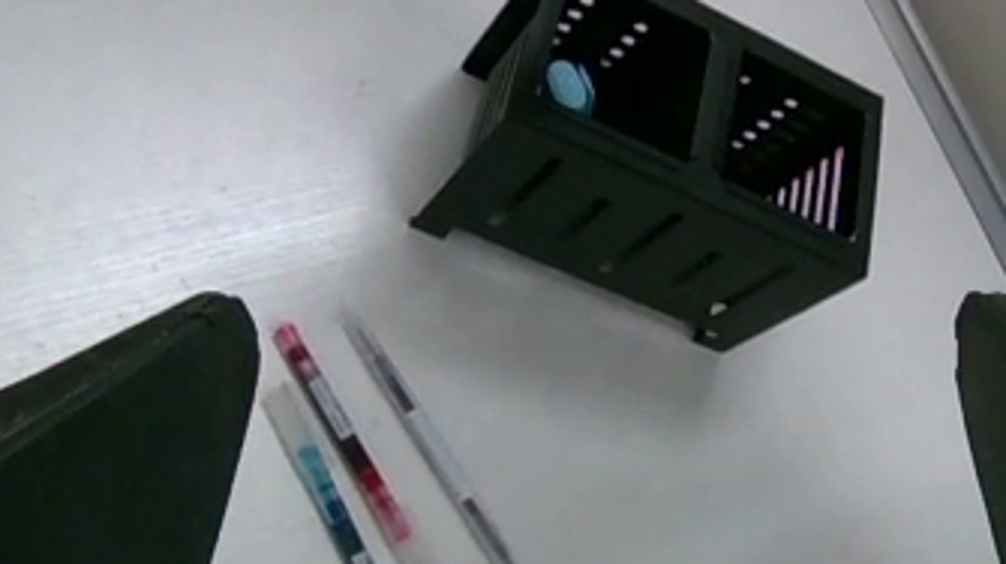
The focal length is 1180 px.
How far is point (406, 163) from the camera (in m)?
0.601
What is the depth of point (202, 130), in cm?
55.5
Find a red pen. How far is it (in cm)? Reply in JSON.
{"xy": [382, 502], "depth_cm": 52.3}
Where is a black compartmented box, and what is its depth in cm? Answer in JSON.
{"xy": [710, 178], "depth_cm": 52.1}
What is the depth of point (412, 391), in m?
0.553
